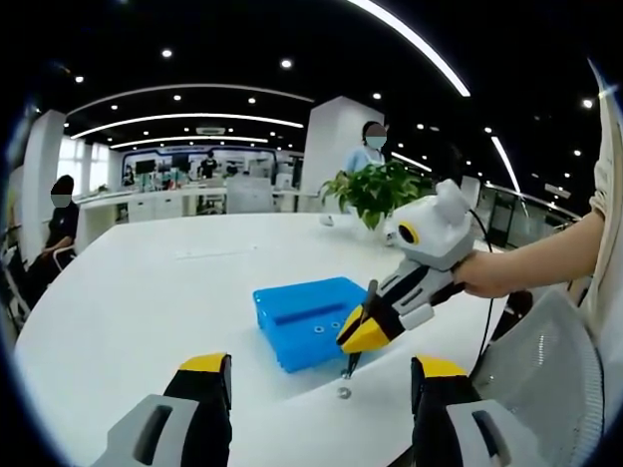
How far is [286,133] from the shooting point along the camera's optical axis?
4882 mm

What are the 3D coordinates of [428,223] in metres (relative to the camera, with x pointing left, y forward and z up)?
(-0.108, 0.175, 0.012)

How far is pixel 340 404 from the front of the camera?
0.548 ft

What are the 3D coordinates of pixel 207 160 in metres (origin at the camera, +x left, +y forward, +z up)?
(2.533, 4.489, 1.840)

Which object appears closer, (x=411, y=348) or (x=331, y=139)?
(x=411, y=348)

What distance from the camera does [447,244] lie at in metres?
0.16

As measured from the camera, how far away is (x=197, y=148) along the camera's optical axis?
444.8cm

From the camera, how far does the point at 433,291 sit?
0.17 meters

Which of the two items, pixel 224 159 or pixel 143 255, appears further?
pixel 224 159

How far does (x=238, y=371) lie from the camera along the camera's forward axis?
0.20 meters

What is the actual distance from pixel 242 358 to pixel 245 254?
366mm

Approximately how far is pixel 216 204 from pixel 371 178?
3.88 meters

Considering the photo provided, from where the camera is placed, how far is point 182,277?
39.3 cm

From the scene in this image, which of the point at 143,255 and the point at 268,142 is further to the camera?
the point at 268,142

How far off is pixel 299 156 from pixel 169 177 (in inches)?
132.87

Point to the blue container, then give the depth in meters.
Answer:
(307,317), 0.316 meters

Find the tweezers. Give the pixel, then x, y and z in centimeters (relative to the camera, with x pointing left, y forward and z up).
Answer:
[371, 293], at (-6.0, 19.7, -6.0)

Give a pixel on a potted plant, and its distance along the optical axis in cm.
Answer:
(372, 191), 70.7 cm

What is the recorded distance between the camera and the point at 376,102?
310.3cm

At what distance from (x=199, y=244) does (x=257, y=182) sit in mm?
1351
